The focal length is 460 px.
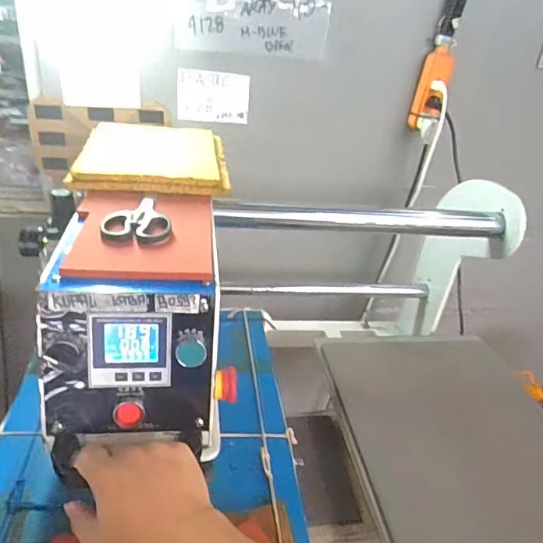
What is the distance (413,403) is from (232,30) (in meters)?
0.877

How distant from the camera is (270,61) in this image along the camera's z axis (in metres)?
1.011

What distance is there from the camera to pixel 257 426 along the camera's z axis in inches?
27.55

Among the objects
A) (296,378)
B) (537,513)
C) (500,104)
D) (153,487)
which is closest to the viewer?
(153,487)

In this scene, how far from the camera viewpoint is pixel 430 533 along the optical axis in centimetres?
94.6

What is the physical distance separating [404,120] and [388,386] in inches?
24.65

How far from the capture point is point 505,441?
33.72 inches

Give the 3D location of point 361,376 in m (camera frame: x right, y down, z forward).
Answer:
(0.204, 0.238, 1.039)

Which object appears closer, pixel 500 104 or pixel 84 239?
pixel 84 239

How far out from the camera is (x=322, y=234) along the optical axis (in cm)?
131.5

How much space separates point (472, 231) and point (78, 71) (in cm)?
88.4

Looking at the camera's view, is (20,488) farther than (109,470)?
Yes

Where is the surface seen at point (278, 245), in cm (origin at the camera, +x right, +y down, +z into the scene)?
(2.2, -7.9, 138.1)

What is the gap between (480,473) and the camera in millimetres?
884

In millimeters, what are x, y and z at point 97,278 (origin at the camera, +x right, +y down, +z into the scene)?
(-155, 7, 409)

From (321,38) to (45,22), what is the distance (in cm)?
55.1

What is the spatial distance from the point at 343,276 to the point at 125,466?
102.1 cm

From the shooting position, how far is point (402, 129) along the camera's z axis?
1.107 m

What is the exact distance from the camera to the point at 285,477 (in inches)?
24.43

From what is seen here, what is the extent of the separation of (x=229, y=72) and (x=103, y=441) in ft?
2.693

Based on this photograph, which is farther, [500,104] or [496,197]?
[500,104]

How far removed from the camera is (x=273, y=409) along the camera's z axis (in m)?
0.732

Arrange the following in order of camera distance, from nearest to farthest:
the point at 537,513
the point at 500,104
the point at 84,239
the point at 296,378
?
1. the point at 84,239
2. the point at 537,513
3. the point at 500,104
4. the point at 296,378
